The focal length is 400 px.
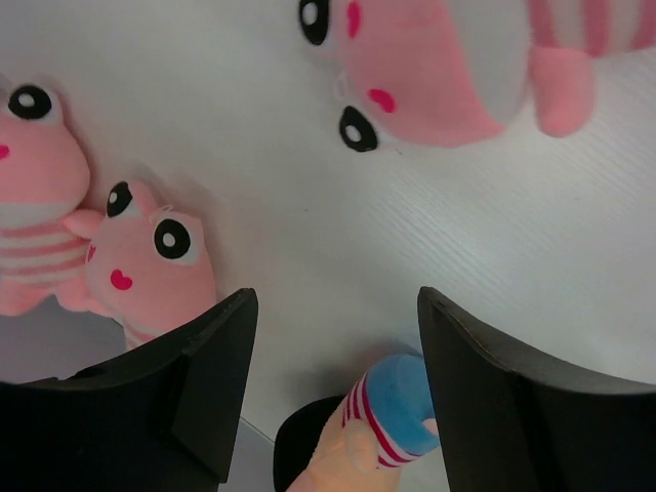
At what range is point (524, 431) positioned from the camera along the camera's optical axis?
0.207 feet

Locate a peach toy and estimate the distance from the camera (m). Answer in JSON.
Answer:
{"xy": [395, 415], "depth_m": 0.281}

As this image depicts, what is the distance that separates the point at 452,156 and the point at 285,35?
13.6 cm

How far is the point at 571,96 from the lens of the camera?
0.581 feet

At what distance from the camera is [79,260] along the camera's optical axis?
1.212 feet

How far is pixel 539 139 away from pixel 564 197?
4.1 cm

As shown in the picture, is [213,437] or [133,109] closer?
[213,437]

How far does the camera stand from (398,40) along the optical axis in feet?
0.556

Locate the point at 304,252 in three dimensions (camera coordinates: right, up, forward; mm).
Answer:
(-23, -5, 333)

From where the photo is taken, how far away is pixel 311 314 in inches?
14.15

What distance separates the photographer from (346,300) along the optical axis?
34.1 centimetres

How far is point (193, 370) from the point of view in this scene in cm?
8.6

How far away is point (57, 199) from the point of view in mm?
329

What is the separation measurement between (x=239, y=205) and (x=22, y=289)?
225 millimetres

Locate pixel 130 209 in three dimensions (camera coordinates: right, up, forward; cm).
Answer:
(-15.8, 2.9, 31.0)

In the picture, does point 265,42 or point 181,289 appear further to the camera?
point 181,289

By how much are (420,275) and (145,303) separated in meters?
0.207

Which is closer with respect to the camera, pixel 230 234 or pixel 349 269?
pixel 349 269
